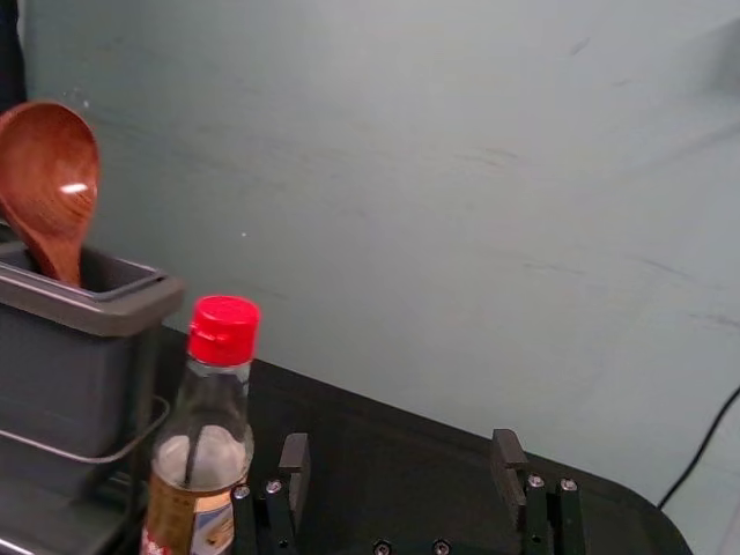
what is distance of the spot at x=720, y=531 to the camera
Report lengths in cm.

75.6 cm.

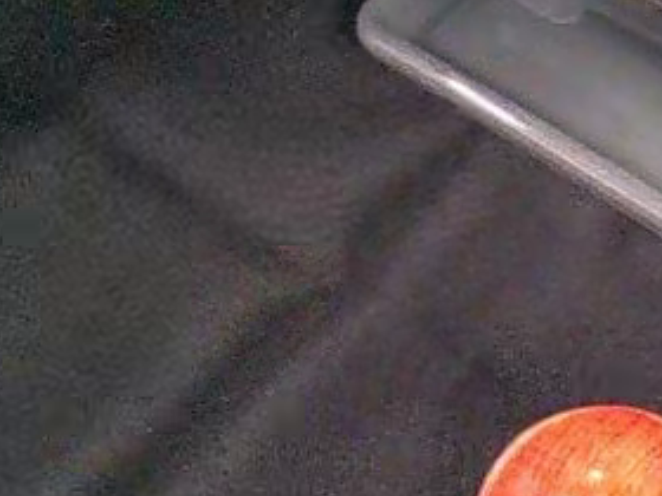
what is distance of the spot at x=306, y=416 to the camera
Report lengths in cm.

24.9 cm.

